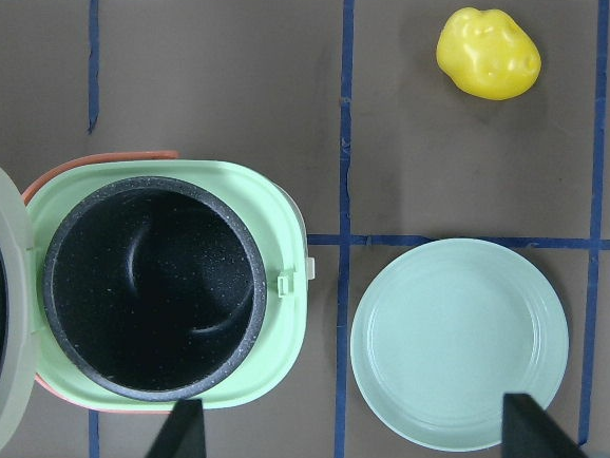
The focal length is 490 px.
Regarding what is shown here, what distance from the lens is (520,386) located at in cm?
46.0

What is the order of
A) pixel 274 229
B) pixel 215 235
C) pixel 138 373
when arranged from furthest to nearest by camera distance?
pixel 215 235, pixel 138 373, pixel 274 229

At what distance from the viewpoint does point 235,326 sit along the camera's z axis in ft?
1.290

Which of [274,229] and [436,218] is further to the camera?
[436,218]

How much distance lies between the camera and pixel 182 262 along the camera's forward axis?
42.0cm

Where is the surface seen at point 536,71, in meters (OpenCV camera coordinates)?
(0.200, -0.136, 0.414)

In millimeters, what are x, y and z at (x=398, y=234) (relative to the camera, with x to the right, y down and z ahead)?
(90, 6, 467)

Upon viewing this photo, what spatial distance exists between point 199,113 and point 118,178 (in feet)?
0.564

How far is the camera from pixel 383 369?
0.465 meters

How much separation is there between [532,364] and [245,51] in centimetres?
40.4

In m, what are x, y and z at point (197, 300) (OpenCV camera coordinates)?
(-0.091, 0.061, 0.419)

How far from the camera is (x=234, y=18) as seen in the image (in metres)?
0.463

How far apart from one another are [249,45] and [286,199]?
8.88 inches

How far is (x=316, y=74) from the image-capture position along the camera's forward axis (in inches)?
18.19

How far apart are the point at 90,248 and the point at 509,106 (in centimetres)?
38.0

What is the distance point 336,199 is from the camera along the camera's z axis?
1.536 ft

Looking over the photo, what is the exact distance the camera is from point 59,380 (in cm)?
31.6

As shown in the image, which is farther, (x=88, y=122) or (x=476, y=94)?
(x=88, y=122)

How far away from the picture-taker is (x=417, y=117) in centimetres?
45.9

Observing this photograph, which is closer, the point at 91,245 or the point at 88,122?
the point at 91,245

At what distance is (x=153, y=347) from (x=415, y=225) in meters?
0.257

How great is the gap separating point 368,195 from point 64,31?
333 mm

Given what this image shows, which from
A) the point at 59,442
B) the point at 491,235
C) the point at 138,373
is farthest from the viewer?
the point at 59,442
